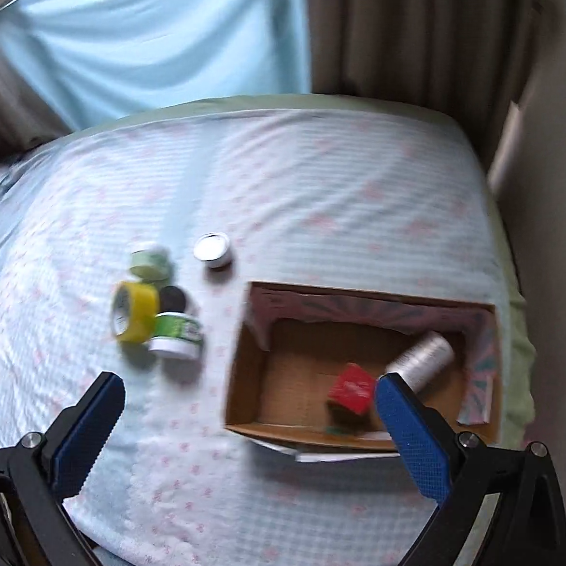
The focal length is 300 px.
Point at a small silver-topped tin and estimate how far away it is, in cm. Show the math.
Location: (213, 249)
Edge pixels: (194, 256), (231, 247)
Size in the image = √((231 - 194)² + (256 - 247)²) = 38 px
Physical size ≈ 6.0 cm
Depth = focal length · physical size / size in the image = 300 · 6.0 / 38 = 47.4 cm
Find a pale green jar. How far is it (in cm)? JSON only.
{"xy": [150, 261], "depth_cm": 45.4}
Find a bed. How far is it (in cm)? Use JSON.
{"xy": [320, 193], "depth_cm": 49.6}
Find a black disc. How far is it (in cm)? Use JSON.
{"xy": [173, 298], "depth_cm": 43.2}
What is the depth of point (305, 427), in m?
0.352
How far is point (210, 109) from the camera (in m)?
0.659
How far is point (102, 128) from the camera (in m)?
0.762
